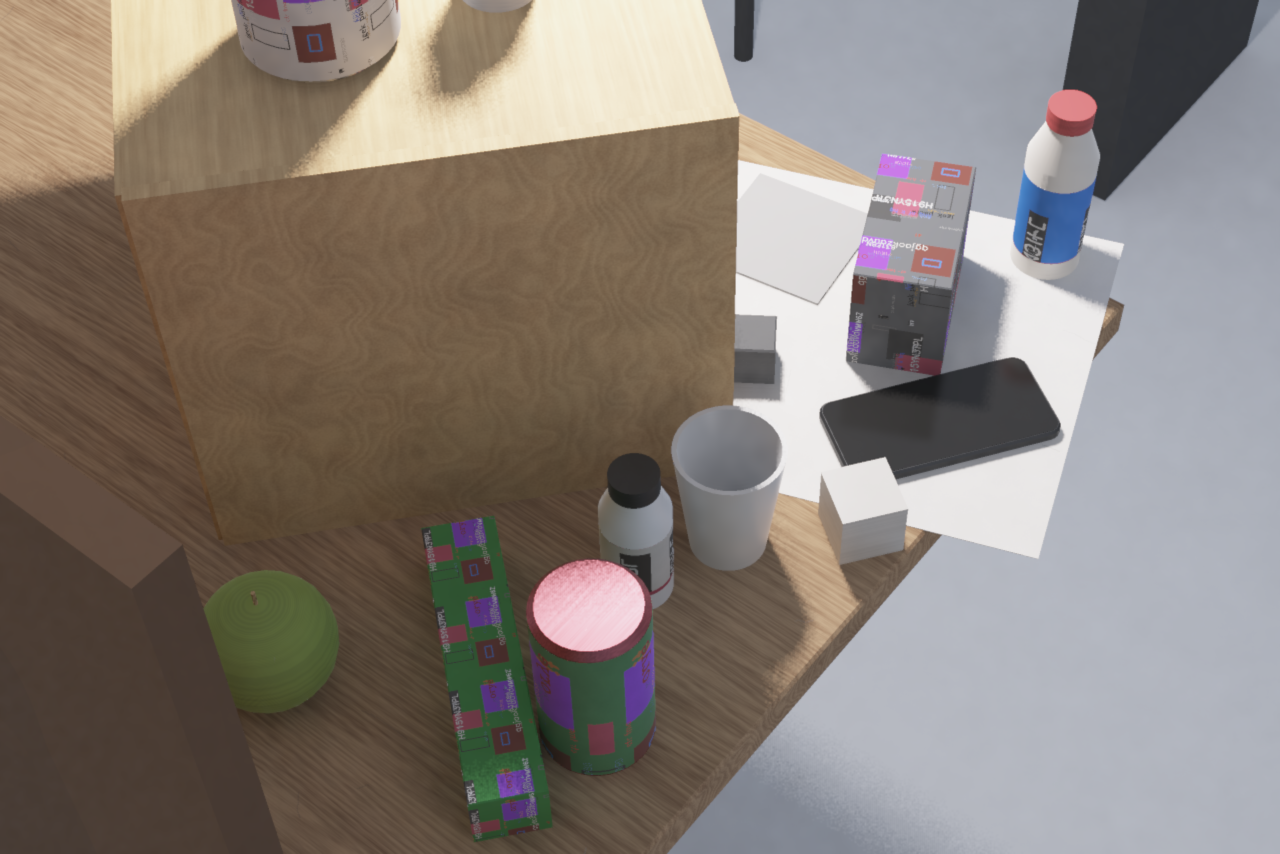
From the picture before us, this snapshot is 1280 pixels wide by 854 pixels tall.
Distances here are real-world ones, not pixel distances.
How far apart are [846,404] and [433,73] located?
366 millimetres

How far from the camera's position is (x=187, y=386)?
3.670 ft

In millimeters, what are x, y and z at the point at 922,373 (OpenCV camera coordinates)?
(184, -35, 1307)

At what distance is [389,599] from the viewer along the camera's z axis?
120.2 centimetres

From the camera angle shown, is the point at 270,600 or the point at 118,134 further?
the point at 270,600

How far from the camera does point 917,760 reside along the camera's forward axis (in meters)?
2.156

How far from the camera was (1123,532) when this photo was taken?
92.34 inches

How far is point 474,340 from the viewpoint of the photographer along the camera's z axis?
1.132 m

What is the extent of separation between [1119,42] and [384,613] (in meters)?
1.626

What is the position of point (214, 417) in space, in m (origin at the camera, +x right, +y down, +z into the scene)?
(-0.241, -0.005, 1.142)

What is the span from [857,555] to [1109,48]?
1.503 metres

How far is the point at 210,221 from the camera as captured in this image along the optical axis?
3.379ft

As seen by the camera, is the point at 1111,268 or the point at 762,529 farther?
the point at 1111,268

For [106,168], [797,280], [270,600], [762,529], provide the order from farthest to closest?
[106,168] > [797,280] > [762,529] > [270,600]

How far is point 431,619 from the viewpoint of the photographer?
1.192m

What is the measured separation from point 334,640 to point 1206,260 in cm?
178.4

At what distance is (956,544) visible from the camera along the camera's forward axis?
7.675 feet

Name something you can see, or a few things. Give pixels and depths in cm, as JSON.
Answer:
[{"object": "tile", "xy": [794, 238], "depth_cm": 138.8}, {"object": "box", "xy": [486, 680], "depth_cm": 111.5}]
